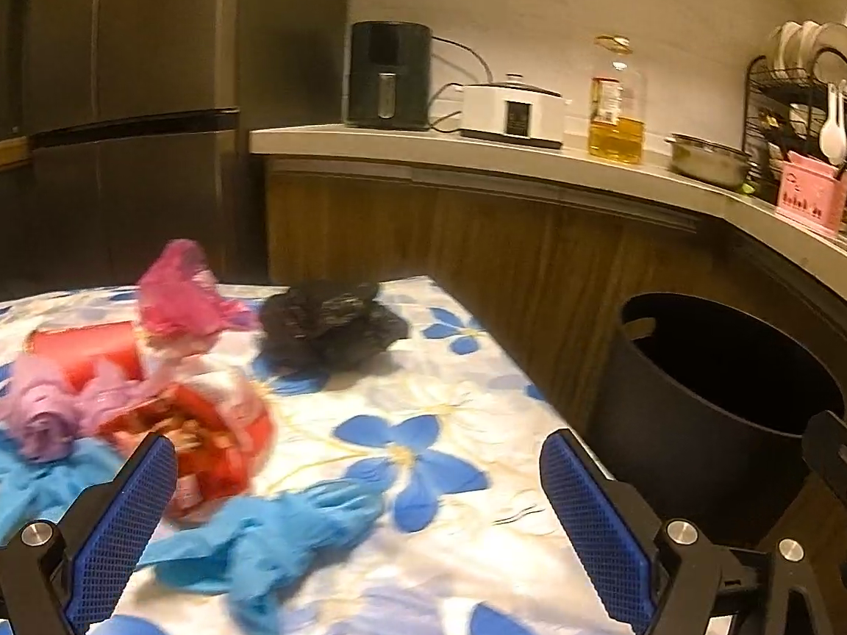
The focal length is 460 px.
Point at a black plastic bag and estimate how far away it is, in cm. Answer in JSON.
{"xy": [333, 327], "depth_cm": 31.5}
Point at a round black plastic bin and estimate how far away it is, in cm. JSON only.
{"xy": [705, 403], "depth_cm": 20.3}
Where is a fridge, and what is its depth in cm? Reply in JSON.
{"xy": [186, 15], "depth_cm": 70.5}
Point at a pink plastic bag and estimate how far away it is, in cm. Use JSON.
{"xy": [186, 314], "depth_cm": 35.9}
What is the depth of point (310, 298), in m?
0.340
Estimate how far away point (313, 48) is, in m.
1.081
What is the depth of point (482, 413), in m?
0.330
